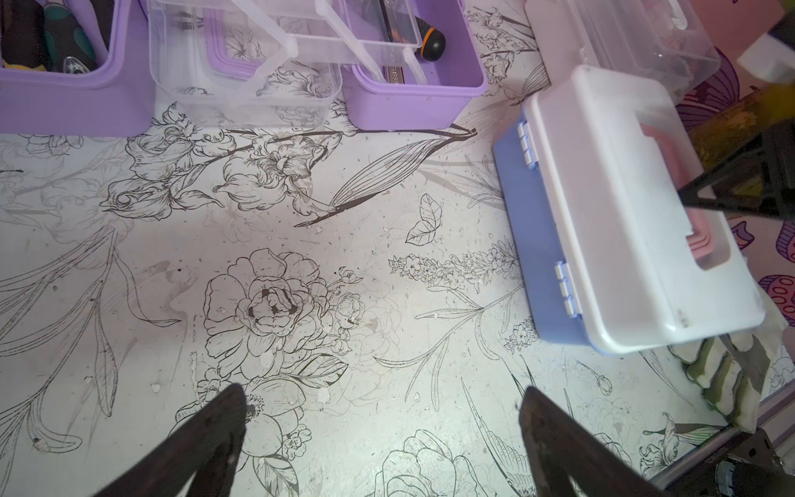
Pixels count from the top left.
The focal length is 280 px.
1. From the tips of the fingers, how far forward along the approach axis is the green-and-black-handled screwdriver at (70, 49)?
23.0 centimetres
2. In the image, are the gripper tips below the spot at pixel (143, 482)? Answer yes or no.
no
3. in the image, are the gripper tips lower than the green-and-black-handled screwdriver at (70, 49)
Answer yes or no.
yes
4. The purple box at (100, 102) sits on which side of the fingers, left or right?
left
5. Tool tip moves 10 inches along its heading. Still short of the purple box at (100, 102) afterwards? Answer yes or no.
no
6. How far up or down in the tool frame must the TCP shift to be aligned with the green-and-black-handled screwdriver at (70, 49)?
up 12.2 centimetres
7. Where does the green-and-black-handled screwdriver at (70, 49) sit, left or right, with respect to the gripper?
left
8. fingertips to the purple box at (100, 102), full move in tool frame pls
left 22.1 centimetres, up 8.2 centimetres and forward 17.8 centimetres
